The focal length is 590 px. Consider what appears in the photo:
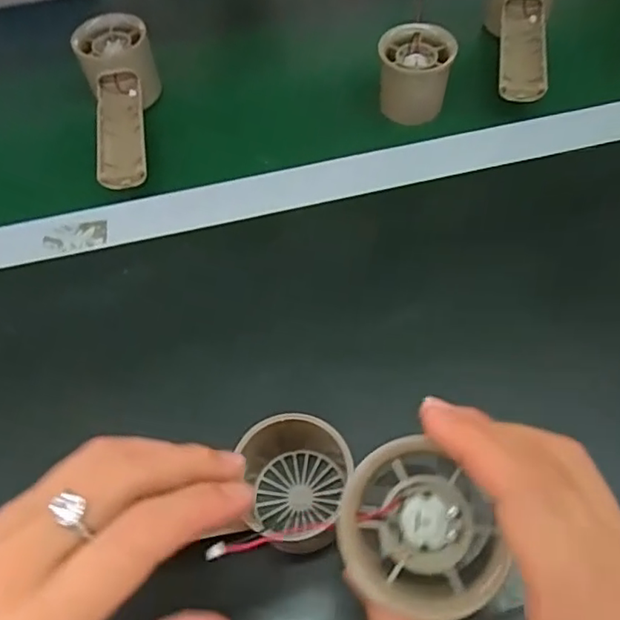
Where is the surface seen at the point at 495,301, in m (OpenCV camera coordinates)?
(0.136, -0.006, 0.430)

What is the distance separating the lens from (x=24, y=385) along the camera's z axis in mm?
366

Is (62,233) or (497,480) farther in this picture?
(62,233)

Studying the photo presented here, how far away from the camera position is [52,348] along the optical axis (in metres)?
0.376

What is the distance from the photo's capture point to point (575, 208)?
0.423 meters

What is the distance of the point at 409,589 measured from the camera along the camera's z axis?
195 mm

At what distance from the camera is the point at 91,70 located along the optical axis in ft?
1.498

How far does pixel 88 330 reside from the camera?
1.255ft

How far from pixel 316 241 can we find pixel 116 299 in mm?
146

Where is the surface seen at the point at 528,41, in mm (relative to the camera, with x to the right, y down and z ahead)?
(174, -214, 467)

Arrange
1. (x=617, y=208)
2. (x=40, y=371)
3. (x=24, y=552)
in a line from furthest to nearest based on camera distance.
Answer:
(x=617, y=208)
(x=40, y=371)
(x=24, y=552)

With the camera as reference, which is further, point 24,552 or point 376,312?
point 376,312

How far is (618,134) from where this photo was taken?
0.427 metres

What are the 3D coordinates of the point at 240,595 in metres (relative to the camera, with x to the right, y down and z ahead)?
(-0.040, 0.164, 0.337)

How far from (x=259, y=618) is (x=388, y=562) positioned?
17.1 cm

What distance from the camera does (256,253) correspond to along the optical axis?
418 millimetres

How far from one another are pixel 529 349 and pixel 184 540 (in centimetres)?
31.3

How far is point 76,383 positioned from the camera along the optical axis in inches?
14.80

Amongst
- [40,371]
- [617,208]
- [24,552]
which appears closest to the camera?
[24,552]

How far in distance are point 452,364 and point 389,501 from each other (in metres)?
0.242

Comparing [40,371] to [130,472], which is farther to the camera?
[40,371]

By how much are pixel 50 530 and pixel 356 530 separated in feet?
0.323

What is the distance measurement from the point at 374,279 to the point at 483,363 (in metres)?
0.100
